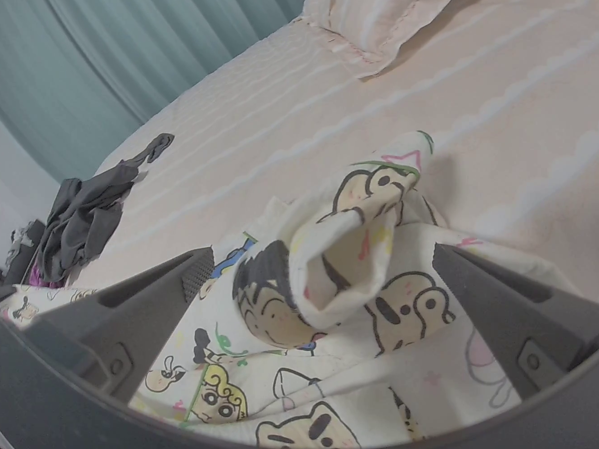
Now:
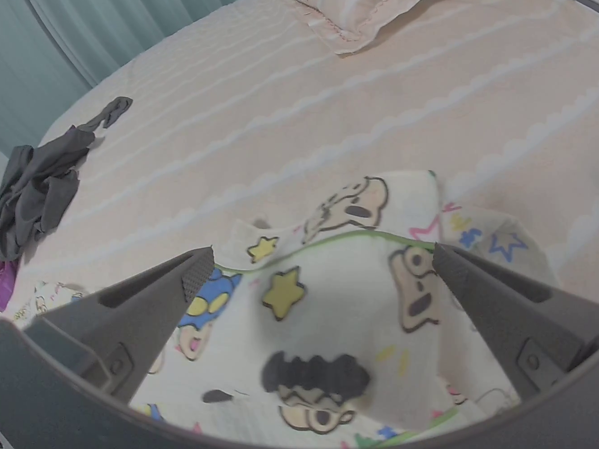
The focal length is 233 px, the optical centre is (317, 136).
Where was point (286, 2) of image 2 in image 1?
[312, 30]
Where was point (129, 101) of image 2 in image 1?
[171, 137]
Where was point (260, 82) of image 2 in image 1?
[284, 114]
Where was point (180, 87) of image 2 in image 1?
[214, 123]
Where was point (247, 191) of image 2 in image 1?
[262, 229]
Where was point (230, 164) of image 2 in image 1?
[249, 200]
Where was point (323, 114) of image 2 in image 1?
[342, 145]
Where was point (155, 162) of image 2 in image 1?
[186, 196]
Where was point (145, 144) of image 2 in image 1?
[179, 179]
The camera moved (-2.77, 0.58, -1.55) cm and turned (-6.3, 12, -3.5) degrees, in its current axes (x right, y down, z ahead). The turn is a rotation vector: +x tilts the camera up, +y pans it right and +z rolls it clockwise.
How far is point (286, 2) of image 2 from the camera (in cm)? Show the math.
Match in image 1: (312, 30)
Lens distortion: too large to triangulate
Estimated depth ≈ 54.3 cm
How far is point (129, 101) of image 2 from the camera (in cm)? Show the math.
Match in image 1: (171, 137)
Lens distortion: too large to triangulate
Estimated depth ≈ 46.9 cm
